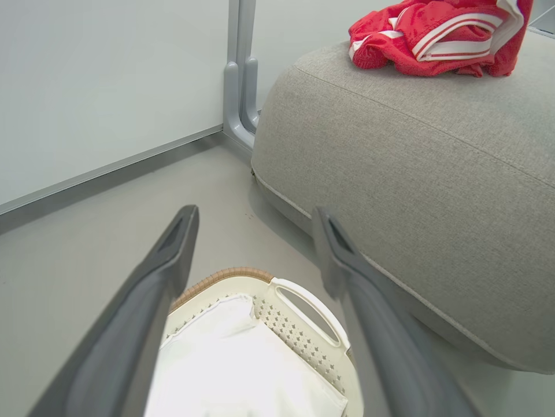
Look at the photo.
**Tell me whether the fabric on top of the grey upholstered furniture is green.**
No, it is red with white stripes.

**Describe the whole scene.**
A gripper's two dark grey fingers reach over a cream plastic basket with white material inside, standing on a grey floor. To the right is a large grey upholstered piece of furniture with red and white fabric lying on top. Pale panels with a grey metal frame stand behind.

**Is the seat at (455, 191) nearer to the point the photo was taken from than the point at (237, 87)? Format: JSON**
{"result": true}

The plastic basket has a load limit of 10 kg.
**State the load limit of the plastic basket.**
10 kg

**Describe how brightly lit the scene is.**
Bright, with even light

